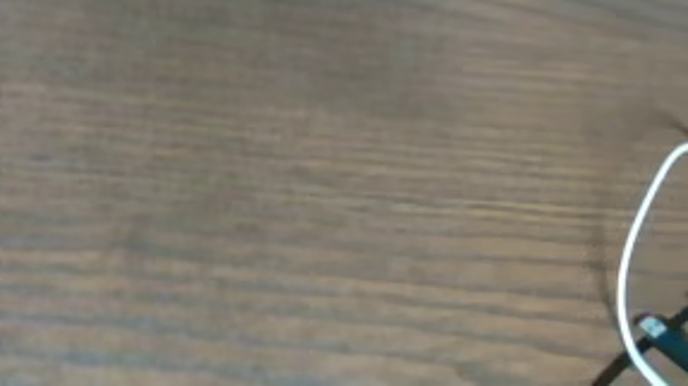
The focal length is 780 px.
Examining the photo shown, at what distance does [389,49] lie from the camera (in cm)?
39.8

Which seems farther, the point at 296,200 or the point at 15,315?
the point at 296,200

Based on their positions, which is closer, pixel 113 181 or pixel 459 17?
pixel 113 181

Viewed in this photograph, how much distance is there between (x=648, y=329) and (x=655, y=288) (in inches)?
0.91

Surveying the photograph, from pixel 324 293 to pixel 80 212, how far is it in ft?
0.361

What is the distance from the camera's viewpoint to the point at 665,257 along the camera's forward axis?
408 mm

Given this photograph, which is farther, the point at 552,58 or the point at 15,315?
the point at 552,58

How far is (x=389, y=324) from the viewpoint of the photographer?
370 millimetres

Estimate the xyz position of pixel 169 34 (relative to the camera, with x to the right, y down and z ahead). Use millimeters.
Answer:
(-77, -71, 377)

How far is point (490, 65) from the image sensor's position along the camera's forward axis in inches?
16.07

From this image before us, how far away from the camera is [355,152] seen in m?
0.384

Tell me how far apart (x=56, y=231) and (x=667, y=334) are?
0.999 feet

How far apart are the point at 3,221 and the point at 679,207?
1.096ft

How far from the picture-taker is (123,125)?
0.364 metres

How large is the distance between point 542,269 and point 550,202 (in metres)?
0.036

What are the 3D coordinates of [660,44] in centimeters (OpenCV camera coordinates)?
(18.3, -8.7, 43.5)

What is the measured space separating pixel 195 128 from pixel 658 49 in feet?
0.853

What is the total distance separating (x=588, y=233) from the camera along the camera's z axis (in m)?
0.401

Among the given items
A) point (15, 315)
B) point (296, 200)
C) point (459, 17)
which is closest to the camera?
point (15, 315)

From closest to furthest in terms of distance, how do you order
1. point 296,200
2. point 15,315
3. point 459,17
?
point 15,315
point 296,200
point 459,17

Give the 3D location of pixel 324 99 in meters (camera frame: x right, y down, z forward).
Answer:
(-0.007, -0.044, 0.386)

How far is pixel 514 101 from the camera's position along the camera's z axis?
0.407 meters

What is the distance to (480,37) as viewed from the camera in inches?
16.16
